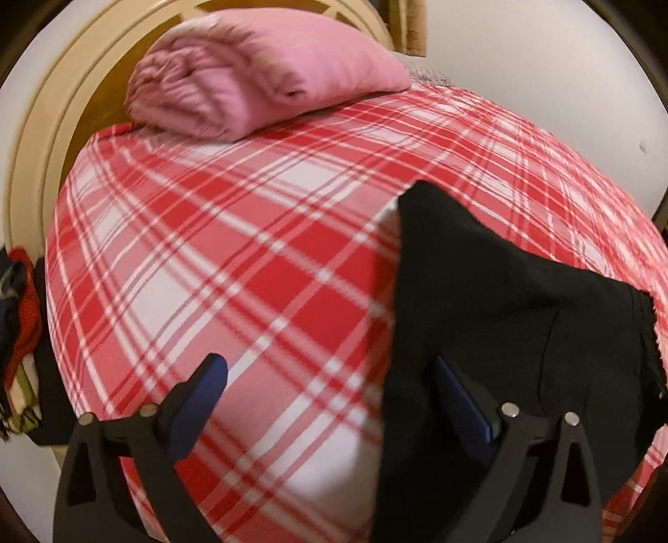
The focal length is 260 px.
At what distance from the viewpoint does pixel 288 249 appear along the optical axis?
17.1 centimetres

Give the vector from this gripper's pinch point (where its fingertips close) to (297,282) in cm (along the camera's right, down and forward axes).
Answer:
(-1.8, -3.6, 2.5)

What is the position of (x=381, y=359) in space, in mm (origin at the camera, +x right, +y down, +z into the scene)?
(29, 39, 130)

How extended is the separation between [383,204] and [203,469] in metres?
0.223

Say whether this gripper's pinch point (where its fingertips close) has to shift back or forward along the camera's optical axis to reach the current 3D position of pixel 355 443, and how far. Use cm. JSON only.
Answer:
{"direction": "back", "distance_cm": 2.5}

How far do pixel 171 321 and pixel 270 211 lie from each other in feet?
0.364

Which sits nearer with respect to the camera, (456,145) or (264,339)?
(264,339)

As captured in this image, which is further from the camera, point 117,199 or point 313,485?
point 117,199

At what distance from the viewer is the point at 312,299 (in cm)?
14.9

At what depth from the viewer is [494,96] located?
105.6 centimetres

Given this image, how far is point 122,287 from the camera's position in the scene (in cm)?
16.1

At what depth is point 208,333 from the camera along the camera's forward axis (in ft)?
0.456

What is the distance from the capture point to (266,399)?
0.119 meters

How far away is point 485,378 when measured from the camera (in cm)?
9.7

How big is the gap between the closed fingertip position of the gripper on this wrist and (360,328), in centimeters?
2.4

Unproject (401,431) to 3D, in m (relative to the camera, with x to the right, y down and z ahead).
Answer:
(0.032, 0.063, 0.094)

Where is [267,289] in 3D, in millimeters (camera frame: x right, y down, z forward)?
(-36, 3, 153)

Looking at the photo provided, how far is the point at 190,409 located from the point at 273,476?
2.28 inches

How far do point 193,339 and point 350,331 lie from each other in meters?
0.094

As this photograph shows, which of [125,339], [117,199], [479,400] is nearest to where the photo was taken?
[479,400]

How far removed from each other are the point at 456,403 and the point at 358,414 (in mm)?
51

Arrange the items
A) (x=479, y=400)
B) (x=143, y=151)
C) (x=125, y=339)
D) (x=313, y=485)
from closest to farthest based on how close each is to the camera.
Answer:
(x=479, y=400), (x=313, y=485), (x=125, y=339), (x=143, y=151)

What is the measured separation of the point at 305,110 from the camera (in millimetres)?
303

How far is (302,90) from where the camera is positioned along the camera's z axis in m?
0.224

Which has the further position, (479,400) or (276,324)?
(276,324)

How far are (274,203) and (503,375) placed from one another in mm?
197

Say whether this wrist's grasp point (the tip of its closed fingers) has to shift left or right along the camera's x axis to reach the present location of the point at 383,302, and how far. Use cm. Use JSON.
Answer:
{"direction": "right", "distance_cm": 3.3}
